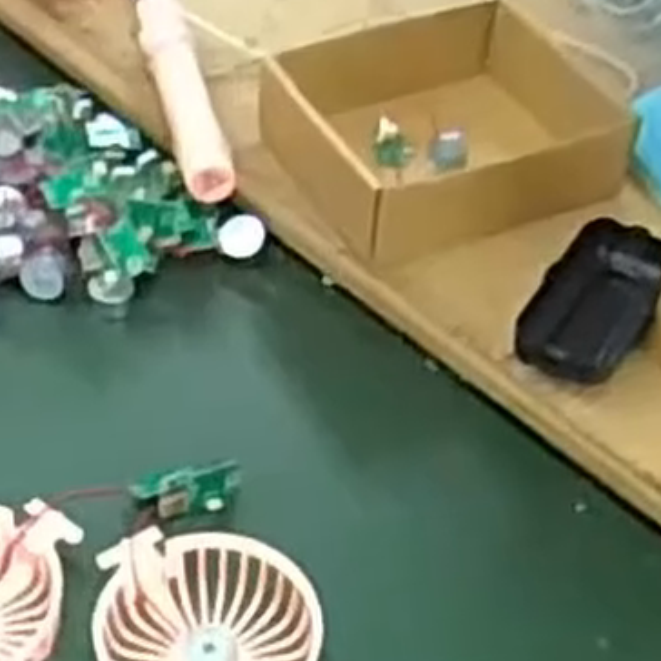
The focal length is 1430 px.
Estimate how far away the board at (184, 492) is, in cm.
64.4
